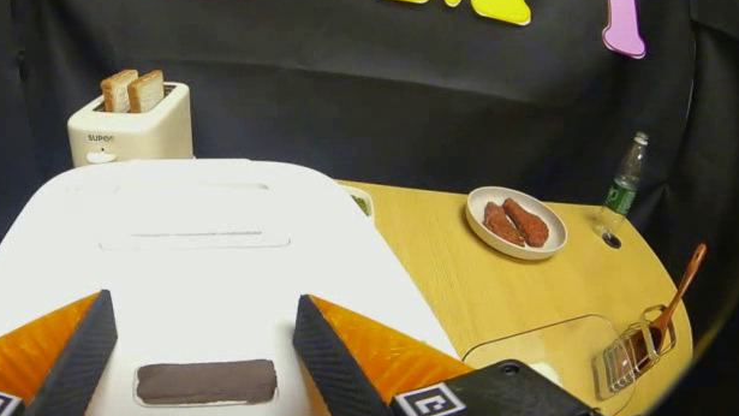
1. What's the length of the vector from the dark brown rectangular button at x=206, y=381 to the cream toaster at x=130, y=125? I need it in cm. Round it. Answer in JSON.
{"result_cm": 35}
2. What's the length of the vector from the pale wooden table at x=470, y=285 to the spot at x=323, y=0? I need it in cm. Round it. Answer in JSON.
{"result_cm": 57}
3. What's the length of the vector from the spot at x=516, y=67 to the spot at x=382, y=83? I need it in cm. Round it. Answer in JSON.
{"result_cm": 31}
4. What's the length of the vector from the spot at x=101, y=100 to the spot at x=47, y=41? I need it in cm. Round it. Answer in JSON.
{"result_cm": 33}
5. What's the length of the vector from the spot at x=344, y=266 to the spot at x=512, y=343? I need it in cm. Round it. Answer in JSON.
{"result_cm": 33}
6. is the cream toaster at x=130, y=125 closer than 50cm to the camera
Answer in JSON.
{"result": true}
